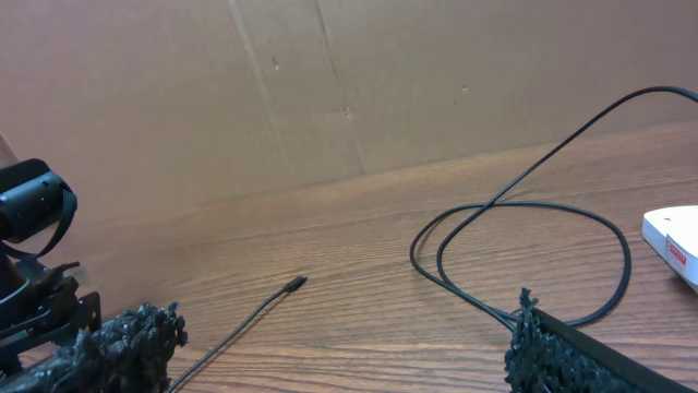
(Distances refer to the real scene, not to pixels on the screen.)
The vector from point (436, 98) to point (59, 154) has a length of 843 mm.
The distance between the lens and point (292, 246) is 503 mm.
Along the camera's viewing axis, point (690, 143) is 448 mm out.
When point (278, 295) and point (59, 154) are compared by distance to the camera, the closer is point (278, 295).
